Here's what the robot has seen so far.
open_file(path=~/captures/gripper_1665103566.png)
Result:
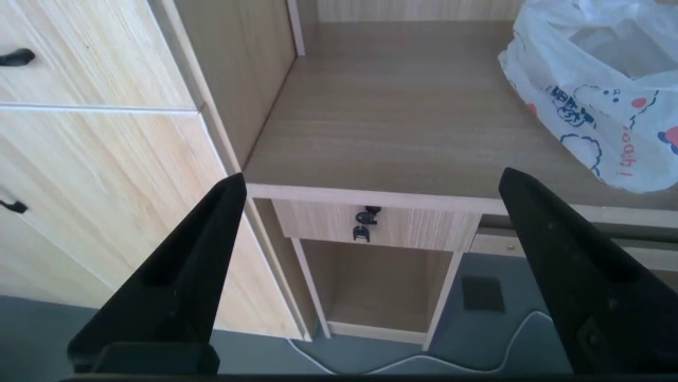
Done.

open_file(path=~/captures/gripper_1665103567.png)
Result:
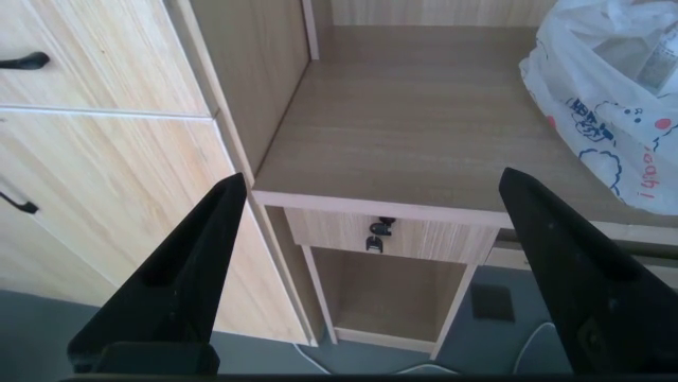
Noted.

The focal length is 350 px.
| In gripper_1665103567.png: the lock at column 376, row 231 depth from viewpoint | 18 in |
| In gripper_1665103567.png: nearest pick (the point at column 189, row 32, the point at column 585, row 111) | the point at column 189, row 32 |
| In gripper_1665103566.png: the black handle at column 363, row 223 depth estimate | 19 in |
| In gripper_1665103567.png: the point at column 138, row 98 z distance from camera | 14 in |
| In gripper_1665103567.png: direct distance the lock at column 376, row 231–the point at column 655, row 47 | 14 in |
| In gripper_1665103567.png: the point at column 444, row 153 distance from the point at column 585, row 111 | 7 in |
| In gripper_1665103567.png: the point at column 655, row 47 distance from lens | 14 in |
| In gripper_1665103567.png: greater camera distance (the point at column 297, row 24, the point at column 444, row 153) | the point at column 297, row 24 |
